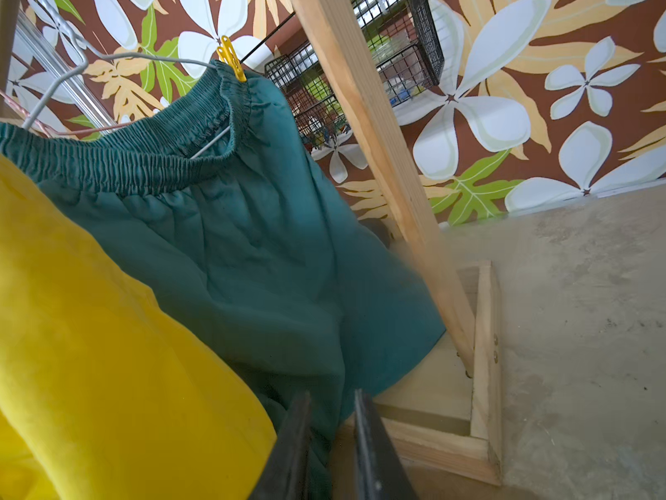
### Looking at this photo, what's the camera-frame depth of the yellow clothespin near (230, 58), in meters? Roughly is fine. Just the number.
0.37

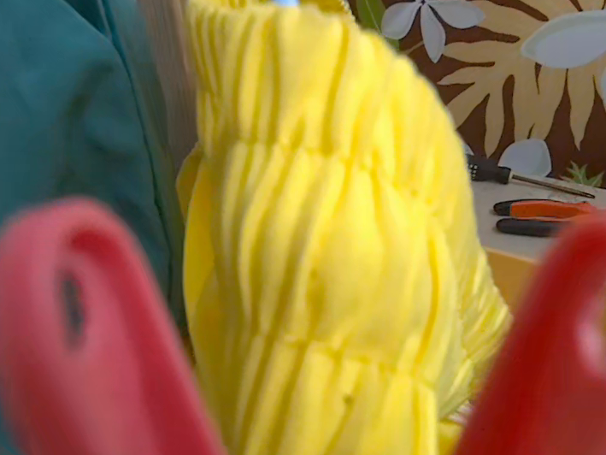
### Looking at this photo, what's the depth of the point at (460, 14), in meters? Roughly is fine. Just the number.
0.75

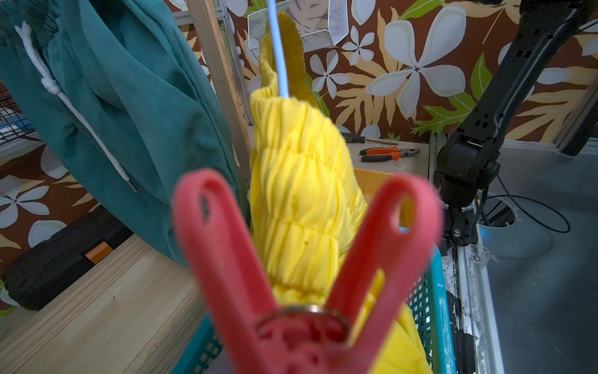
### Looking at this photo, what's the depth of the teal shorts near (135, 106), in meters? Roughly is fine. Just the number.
0.15

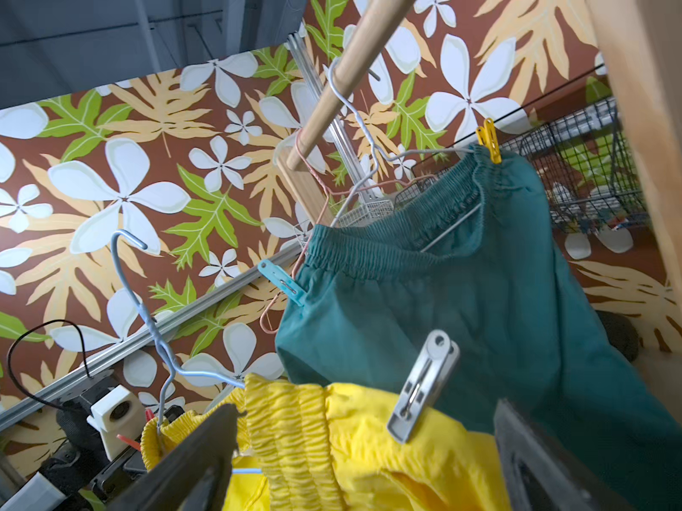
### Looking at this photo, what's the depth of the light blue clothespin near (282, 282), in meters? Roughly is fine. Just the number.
0.27

